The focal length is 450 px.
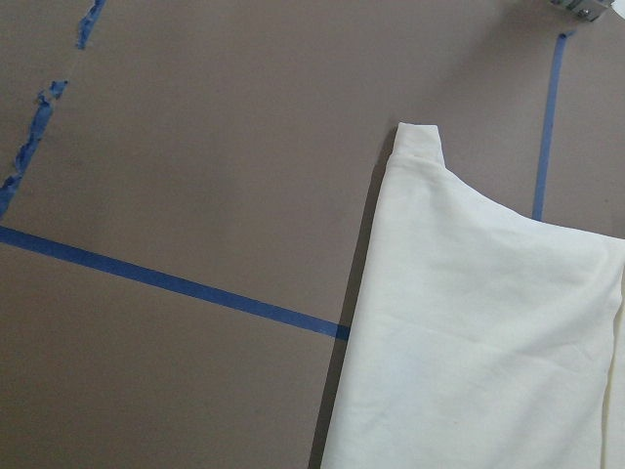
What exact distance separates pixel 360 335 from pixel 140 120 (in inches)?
8.85

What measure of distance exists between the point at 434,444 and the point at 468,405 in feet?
0.131

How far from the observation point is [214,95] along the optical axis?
0.348 metres

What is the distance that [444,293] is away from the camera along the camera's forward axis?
0.361 metres

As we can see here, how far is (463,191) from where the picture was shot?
0.385m

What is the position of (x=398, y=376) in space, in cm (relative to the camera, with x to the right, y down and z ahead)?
(6.3, 10.3, 33.5)

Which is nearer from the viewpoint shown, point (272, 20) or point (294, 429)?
point (294, 429)

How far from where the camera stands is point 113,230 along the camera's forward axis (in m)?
0.310

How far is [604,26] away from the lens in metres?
0.471

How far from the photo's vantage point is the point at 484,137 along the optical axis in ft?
1.328

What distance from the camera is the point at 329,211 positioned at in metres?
0.352

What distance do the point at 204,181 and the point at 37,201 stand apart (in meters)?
0.110

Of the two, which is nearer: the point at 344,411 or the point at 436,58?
the point at 344,411

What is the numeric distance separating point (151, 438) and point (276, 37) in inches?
12.27

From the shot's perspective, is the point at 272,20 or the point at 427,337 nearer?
the point at 427,337

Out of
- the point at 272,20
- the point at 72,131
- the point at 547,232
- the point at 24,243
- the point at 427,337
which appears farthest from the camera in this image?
the point at 547,232

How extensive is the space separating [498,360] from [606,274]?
0.466ft

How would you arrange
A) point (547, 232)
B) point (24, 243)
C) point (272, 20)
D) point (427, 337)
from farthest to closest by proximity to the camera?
point (547, 232) → point (272, 20) → point (427, 337) → point (24, 243)

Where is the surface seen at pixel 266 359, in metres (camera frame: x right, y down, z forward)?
(-0.033, 0.085, 0.317)

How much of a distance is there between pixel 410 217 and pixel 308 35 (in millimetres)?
174

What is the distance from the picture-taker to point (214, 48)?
0.356 m

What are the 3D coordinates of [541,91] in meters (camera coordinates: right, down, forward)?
(0.217, -0.139, 0.431)

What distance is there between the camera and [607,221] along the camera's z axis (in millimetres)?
420
